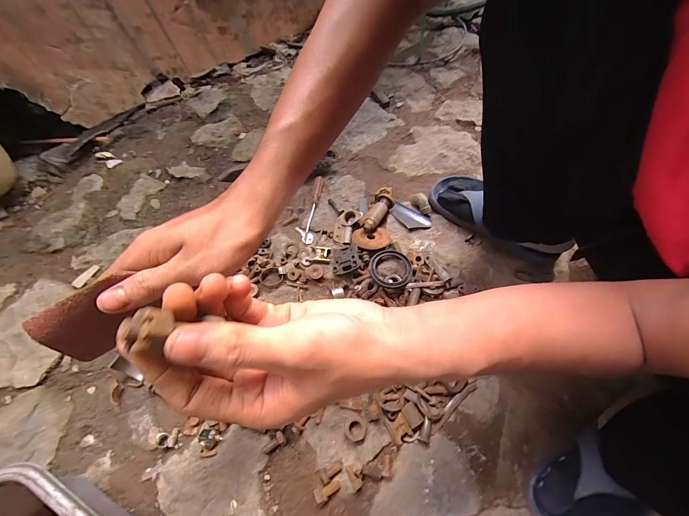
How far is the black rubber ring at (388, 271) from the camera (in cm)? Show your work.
Edge pixels: (368, 269), (412, 269)
Actual span ≈ 7.8 cm
Span in pixels = 412 − 368 = 44 px
Focal length ≈ 300 px
Distance from the camera = focal length × actual span / span in pixels = 300 × 7.8 / 44 = 53.2 cm
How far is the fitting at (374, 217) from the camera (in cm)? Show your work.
Edge pixels: (390, 199), (364, 230)
Actual span ≈ 7.9 cm
Span in pixels = √((390 − 364)² + (230 − 199)²) = 40 px
Distance from the camera = focal length × actual span / span in pixels = 300 × 7.9 / 40 = 59.2 cm
